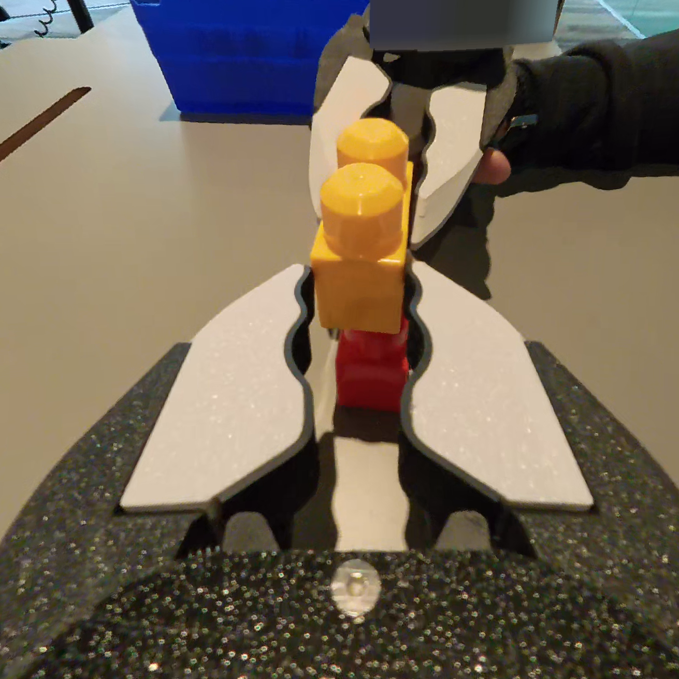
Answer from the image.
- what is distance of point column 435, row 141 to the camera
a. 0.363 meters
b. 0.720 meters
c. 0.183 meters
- c. 0.183 meters
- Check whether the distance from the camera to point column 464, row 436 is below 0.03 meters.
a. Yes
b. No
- b. No
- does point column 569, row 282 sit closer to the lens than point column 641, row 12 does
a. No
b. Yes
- b. Yes
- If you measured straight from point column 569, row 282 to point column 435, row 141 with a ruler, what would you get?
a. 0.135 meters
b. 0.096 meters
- a. 0.135 meters
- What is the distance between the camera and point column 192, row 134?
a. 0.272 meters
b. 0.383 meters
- b. 0.383 meters
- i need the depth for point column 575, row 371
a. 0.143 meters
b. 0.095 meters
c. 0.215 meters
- c. 0.215 meters
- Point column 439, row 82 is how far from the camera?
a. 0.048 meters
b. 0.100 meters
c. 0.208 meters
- c. 0.208 meters
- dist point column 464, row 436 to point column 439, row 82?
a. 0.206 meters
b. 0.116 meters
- a. 0.206 meters
